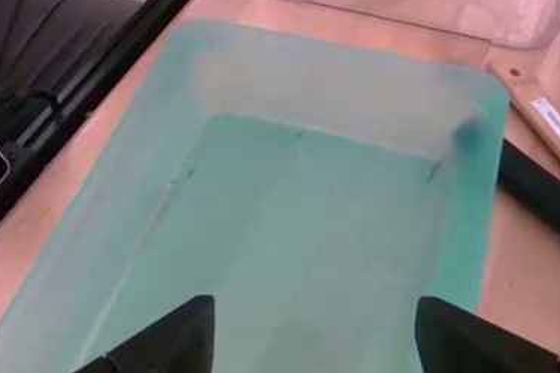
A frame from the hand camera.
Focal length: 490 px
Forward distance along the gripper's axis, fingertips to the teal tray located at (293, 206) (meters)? 0.191 m
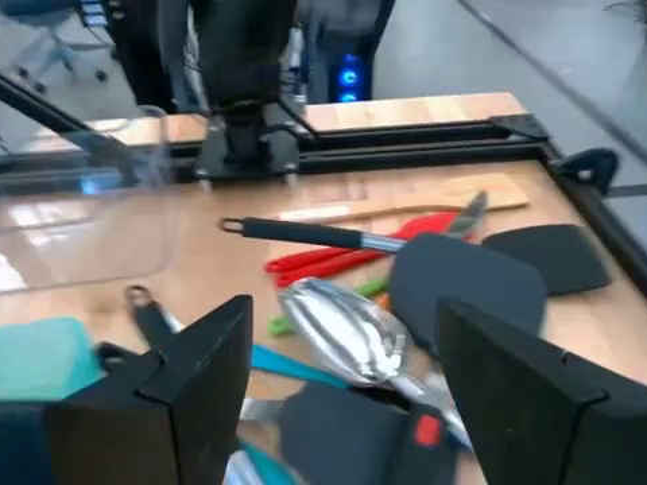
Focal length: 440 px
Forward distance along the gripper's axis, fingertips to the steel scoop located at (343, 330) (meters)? 0.197 m
